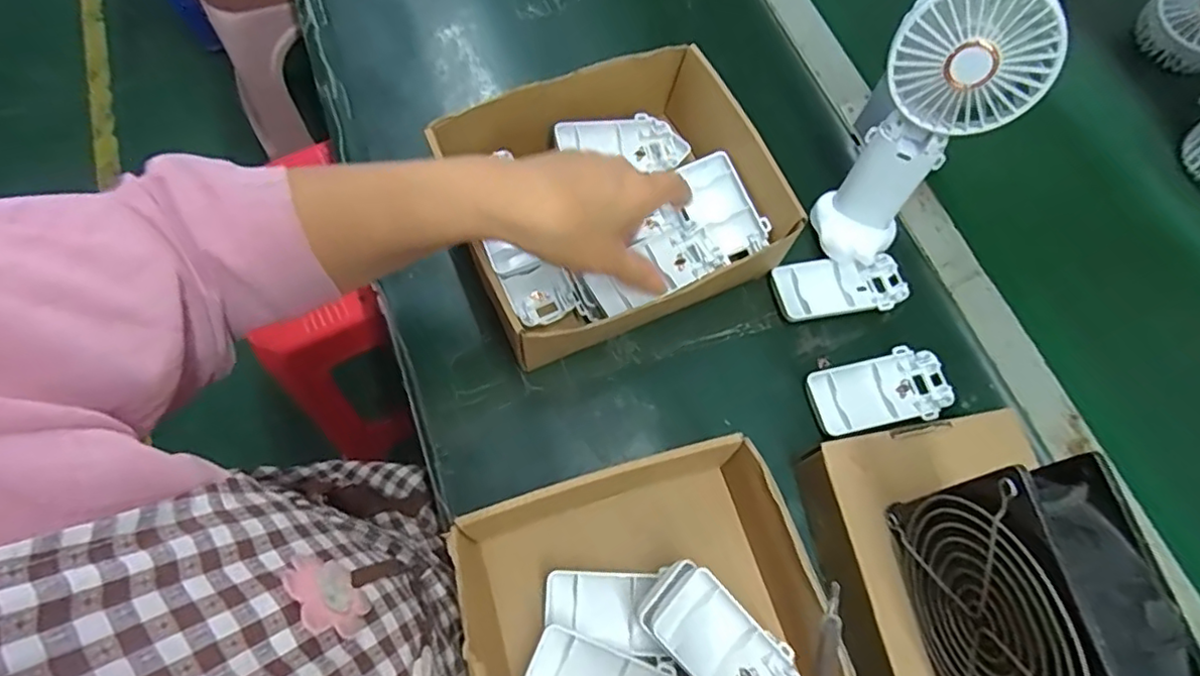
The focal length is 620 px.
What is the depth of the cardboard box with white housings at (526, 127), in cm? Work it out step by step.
Edges: (470, 252), (759, 134)
Actual span ≈ 22.7 cm
Span in the image = √((759 − 470)² + (252 − 134)²) = 312 px
Depth = focal length × actual span ÷ span in the image = 620 × 22.7 ÷ 312 = 45.1 cm
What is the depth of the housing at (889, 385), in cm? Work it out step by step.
Edges: (815, 413), (945, 374)
Actual span ≈ 9.5 cm
Span in the image = √((945 − 815)² + (413 − 374)²) = 136 px
Depth = focal length × actual span ÷ span in the image = 620 × 9.5 ÷ 136 = 43.3 cm
